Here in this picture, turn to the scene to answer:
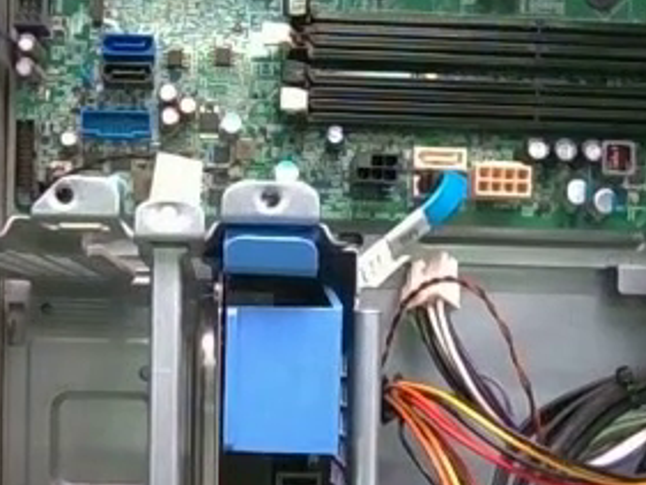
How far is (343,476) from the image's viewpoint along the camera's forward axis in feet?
0.564

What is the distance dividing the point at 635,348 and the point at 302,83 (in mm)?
152

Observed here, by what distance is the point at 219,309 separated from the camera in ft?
0.553

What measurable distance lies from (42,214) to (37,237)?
2.2cm

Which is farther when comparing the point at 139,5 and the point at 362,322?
the point at 139,5

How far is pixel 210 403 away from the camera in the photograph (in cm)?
16.8

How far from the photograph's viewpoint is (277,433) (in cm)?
16.3

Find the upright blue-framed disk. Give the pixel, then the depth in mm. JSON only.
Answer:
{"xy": [279, 380], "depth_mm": 164}

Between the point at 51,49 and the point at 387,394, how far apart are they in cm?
16.0

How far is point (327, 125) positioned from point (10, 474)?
0.164m

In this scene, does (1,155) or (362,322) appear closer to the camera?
(362,322)

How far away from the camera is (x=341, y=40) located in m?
0.313

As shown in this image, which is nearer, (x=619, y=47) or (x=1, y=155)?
(x=1, y=155)

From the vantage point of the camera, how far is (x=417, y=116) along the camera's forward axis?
0.315 m

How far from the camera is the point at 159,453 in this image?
0.533 feet

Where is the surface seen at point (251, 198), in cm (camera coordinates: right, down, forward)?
(-1.3, -0.8, 16.4)

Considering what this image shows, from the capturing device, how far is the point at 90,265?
9.49 inches

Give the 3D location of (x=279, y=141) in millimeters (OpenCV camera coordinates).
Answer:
(-15, -34, 314)
